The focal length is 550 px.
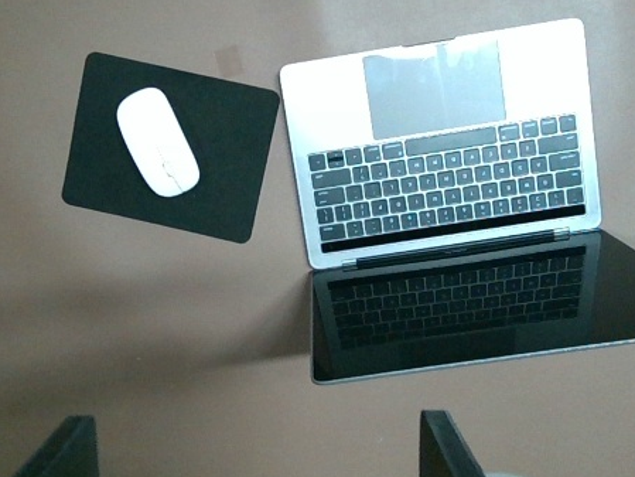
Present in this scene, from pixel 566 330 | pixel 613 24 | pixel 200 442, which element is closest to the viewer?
pixel 566 330

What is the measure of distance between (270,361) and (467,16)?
41.0 cm

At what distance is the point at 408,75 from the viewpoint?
0.546 m

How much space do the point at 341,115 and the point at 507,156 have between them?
172mm

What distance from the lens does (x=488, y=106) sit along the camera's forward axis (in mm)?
550

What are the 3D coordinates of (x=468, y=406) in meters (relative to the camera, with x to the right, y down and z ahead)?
(0.163, 0.181, 0.603)

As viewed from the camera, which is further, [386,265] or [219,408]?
[219,408]

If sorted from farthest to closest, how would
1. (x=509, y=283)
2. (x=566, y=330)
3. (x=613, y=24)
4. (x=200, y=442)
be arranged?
1. (x=200, y=442)
2. (x=613, y=24)
3. (x=509, y=283)
4. (x=566, y=330)

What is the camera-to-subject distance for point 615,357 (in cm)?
59.4

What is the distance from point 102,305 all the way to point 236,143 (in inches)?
8.97

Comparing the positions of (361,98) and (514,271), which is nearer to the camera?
(514,271)

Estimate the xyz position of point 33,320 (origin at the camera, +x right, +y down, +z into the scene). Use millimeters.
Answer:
(-312, 90, 589)

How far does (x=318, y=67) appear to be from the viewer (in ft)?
1.784

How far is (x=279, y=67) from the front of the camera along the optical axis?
1.801 ft

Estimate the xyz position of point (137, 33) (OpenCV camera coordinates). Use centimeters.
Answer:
(-18.4, -21.0, 54.4)

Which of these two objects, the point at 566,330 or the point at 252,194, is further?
the point at 252,194

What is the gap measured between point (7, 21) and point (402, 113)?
0.417 m

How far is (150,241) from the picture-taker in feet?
1.890

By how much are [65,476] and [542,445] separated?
59.1cm

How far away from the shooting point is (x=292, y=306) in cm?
58.7

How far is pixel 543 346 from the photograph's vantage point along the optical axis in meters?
0.387

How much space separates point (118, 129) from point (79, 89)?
0.186 feet

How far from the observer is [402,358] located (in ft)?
1.305
